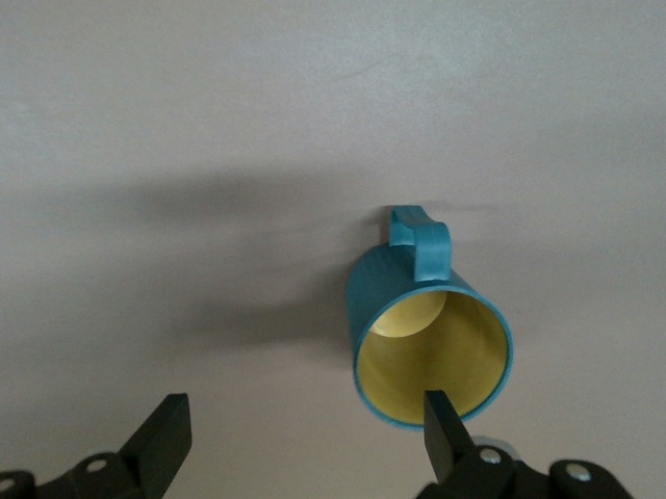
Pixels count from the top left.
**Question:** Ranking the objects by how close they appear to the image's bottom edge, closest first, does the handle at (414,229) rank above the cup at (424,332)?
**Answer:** no

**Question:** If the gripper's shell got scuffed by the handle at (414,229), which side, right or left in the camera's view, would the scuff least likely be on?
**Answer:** left

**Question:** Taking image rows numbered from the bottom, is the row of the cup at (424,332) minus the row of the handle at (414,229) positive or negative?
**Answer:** negative

